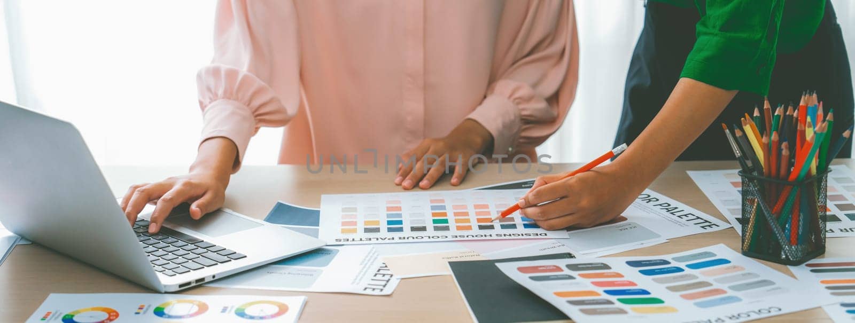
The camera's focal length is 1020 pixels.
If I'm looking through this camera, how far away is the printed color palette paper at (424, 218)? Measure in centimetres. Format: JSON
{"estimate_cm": 122.9}
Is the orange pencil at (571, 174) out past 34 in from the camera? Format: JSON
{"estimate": true}
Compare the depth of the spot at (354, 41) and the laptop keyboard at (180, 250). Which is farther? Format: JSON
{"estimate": "spot at (354, 41)"}
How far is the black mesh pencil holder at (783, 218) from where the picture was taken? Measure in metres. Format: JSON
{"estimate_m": 1.042}
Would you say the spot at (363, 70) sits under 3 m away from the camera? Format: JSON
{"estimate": true}
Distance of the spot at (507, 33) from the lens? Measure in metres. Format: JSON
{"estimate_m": 1.613}
